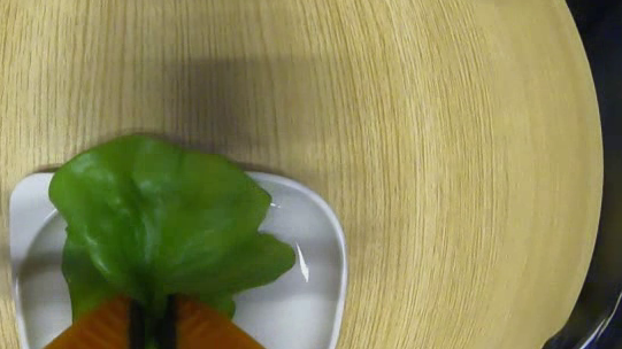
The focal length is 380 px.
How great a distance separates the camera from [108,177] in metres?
0.127

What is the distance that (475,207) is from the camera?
8.68 inches

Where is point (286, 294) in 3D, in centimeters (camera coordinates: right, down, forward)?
(-0.7, 6.4, 16.9)

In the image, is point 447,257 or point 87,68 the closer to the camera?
point 87,68

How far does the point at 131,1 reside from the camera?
0.482 ft

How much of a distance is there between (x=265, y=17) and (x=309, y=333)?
0.178 meters

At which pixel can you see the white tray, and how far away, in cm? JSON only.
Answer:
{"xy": [306, 299], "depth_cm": 17.2}

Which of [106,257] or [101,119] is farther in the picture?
[101,119]

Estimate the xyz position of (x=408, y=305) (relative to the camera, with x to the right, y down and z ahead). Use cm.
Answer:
(6.2, 8.3, 20.0)

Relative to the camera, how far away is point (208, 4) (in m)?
0.162

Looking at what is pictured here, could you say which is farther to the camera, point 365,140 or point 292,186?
point 365,140

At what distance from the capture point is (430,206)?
205 mm

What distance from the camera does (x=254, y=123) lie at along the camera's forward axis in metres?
0.168

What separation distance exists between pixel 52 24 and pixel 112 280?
0.137m

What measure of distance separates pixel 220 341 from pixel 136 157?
0.279 feet

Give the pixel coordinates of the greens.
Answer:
[156, 219]

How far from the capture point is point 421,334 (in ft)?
0.673

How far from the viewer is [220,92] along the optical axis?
0.162 meters

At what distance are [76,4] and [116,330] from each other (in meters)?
0.166
